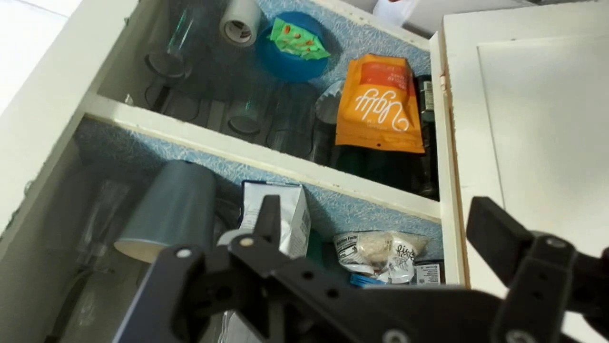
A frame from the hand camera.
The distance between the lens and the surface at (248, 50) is 59.1 cm.
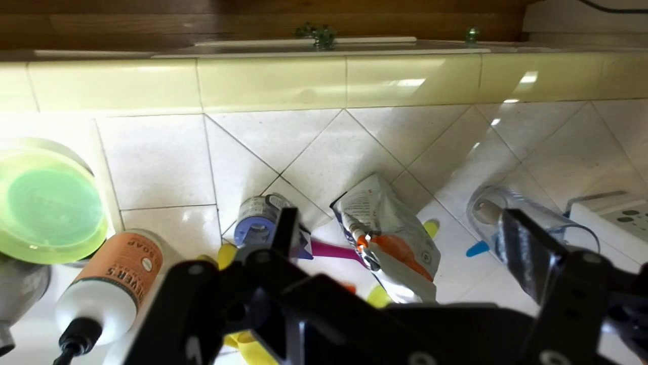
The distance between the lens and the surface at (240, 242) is 40.2 cm.
